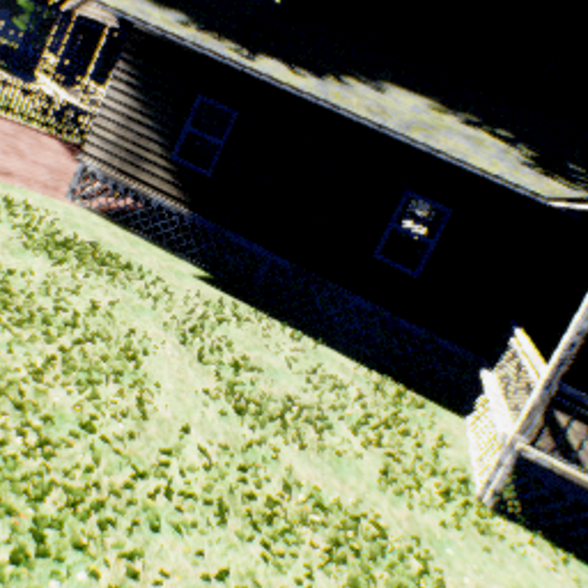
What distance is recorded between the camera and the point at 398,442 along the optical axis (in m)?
11.8

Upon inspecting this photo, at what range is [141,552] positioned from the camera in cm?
614

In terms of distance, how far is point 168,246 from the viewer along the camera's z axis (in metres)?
16.7

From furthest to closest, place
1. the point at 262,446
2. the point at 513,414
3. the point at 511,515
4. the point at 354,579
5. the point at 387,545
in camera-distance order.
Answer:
the point at 513,414 → the point at 511,515 → the point at 262,446 → the point at 387,545 → the point at 354,579

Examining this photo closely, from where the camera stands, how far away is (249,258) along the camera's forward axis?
16.4 metres

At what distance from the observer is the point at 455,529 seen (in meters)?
9.94

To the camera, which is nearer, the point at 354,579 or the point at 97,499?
the point at 97,499

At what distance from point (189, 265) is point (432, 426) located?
627 centimetres

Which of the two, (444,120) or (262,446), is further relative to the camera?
(444,120)

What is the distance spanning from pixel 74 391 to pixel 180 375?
2.15 m

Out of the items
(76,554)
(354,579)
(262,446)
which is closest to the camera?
(76,554)

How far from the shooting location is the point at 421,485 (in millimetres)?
10641

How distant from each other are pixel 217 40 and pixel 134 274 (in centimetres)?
549

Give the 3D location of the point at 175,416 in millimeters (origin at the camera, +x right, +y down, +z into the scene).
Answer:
(-1479, 1454, 8961)

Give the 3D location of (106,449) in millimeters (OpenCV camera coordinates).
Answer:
(-1945, 1556, 7496)

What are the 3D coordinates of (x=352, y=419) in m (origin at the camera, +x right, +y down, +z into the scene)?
(0.84, 1.91, 11.97)

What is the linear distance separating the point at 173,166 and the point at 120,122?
1.65 metres

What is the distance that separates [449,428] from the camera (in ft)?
46.0

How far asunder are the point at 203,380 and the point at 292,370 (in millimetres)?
2658

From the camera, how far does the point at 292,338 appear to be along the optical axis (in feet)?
47.6

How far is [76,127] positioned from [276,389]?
58.4 feet

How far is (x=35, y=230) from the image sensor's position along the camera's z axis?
43.6ft

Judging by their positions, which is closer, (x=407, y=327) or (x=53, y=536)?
(x=53, y=536)
